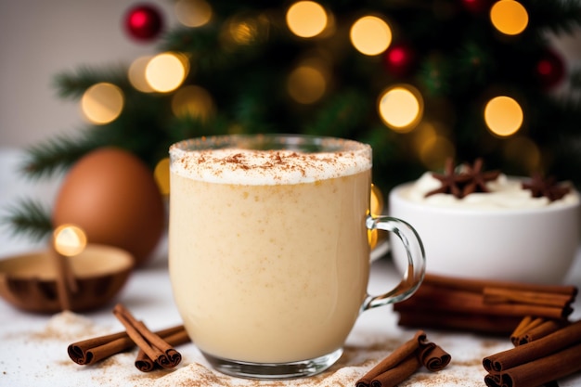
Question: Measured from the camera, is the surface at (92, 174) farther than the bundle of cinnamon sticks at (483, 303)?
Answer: Yes.

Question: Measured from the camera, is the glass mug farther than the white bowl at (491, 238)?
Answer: No.

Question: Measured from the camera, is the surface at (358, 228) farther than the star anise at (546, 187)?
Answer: No.

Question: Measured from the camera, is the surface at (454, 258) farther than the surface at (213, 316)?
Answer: Yes.

